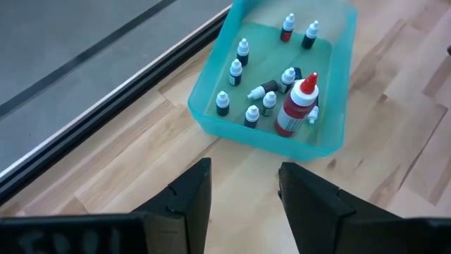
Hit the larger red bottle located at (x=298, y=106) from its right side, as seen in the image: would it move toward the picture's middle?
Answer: yes
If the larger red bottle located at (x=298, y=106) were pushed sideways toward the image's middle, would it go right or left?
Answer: left
